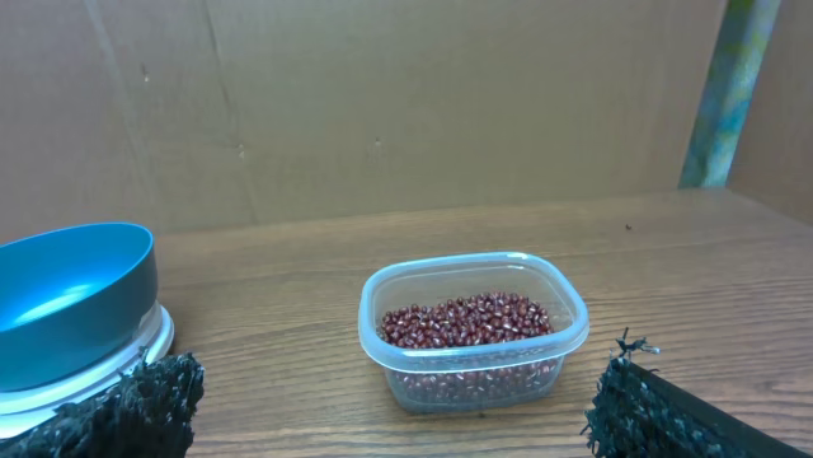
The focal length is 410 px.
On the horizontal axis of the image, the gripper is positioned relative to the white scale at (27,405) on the right.
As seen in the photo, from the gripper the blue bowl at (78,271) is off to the left.
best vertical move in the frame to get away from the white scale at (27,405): up
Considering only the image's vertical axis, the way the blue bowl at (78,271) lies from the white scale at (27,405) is up.
